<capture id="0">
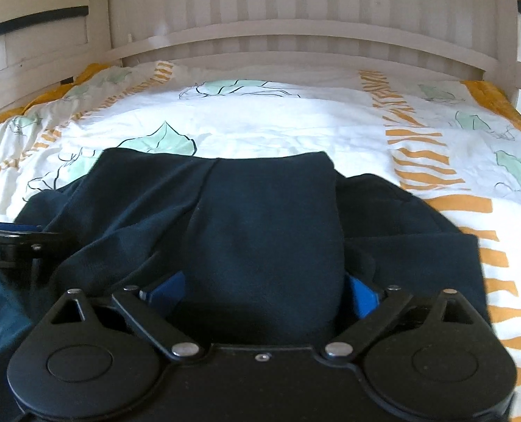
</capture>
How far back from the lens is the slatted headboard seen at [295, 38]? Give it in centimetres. ~81.9 cm
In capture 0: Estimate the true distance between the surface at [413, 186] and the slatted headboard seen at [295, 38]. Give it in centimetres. ~86.1 cm
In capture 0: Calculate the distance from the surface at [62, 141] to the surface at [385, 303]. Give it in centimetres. ~67.0 cm
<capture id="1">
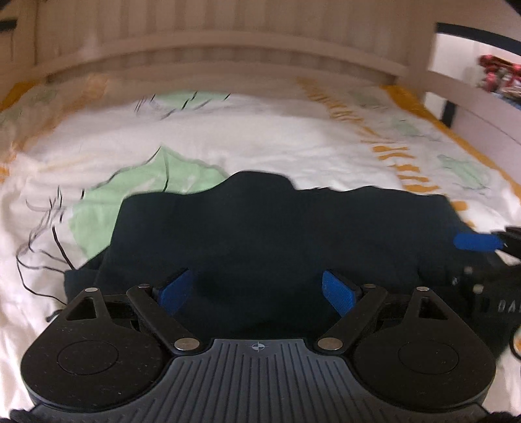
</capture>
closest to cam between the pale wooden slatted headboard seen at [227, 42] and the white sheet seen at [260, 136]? The white sheet
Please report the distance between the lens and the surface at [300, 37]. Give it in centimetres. ~74.2 cm
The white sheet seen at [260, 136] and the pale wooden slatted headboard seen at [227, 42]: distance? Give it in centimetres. ~63.0 cm
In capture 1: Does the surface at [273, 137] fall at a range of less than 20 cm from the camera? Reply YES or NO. NO
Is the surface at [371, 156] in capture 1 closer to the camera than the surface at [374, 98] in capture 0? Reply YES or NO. YES
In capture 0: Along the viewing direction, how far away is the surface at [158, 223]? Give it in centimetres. ~15.0 cm
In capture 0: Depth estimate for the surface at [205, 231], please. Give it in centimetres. ~14.1 cm
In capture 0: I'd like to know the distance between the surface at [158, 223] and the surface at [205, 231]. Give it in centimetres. ~3.3 cm
